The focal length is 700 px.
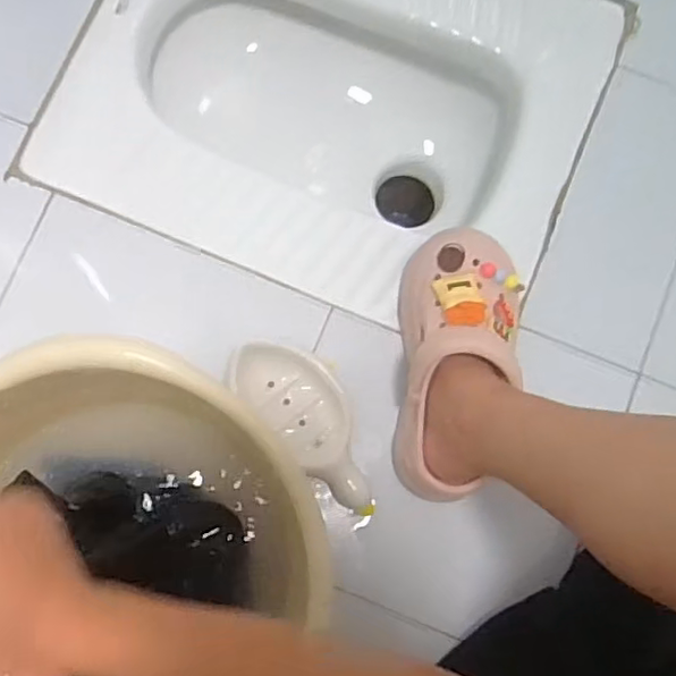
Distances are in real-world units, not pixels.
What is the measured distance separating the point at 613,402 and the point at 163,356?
444 millimetres

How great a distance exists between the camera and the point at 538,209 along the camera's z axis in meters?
0.753

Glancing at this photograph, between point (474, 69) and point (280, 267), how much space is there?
1.043 feet

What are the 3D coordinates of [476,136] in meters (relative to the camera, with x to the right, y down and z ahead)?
(0.156, -0.228, 0.845)

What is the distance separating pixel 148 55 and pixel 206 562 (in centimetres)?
54.2

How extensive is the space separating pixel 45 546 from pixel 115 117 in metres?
0.519

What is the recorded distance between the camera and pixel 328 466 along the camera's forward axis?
0.638 m

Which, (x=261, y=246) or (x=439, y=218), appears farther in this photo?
(x=439, y=218)

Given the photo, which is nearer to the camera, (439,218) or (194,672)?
(194,672)

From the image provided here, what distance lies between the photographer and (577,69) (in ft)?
2.518

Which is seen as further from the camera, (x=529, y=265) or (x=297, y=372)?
(x=529, y=265)

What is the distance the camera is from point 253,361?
2.057 ft

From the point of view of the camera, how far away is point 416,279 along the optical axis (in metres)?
0.663

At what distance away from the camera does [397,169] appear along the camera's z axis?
2.922 feet

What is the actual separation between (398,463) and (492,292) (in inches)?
6.96

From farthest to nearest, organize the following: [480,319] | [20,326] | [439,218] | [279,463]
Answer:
[439,218] → [20,326] → [480,319] → [279,463]

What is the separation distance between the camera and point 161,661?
32.0cm

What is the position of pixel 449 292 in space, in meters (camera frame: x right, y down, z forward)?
(0.095, -0.038, 0.621)

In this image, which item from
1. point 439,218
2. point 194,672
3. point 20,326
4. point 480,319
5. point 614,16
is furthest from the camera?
point 439,218

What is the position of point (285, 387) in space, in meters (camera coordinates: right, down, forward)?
(-0.049, 0.046, 0.632)

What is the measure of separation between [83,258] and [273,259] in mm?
197

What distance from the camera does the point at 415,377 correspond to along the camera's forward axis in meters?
0.621

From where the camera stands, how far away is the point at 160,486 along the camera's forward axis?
1.929 feet
